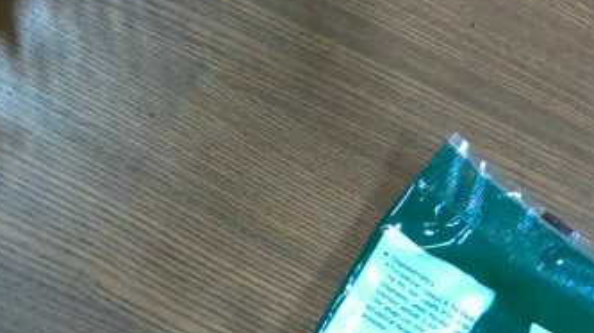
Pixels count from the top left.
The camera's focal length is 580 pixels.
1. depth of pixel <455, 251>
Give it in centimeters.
About 23.5 cm from the camera.
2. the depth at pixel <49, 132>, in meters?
That's 0.231 m.
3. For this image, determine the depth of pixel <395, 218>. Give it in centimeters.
About 23.5 cm.
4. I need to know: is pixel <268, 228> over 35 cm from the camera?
no
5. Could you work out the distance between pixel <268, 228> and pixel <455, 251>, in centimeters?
7.7 cm or so.
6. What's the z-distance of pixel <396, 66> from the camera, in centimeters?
The camera is 24.8 cm from pixel <396, 66>.
